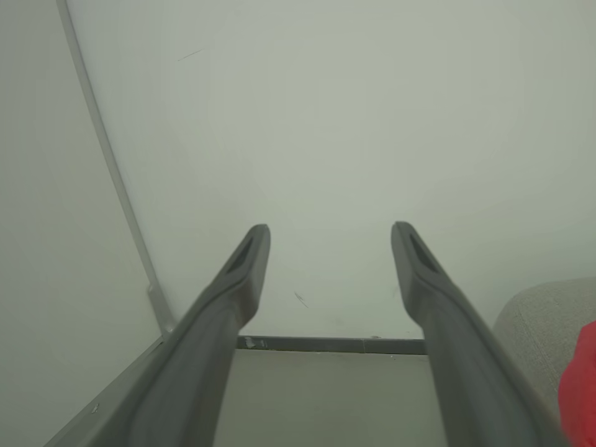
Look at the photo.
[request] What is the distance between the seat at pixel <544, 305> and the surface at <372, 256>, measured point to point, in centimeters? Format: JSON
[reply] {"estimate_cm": 42.2}
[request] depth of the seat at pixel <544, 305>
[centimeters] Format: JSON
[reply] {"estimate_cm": 40.6}
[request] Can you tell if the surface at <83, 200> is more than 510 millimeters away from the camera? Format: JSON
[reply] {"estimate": true}
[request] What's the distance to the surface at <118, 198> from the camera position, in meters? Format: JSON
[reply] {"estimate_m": 0.983}
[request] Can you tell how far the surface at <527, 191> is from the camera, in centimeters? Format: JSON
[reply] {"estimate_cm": 63.5}
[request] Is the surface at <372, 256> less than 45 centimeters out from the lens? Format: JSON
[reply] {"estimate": false}
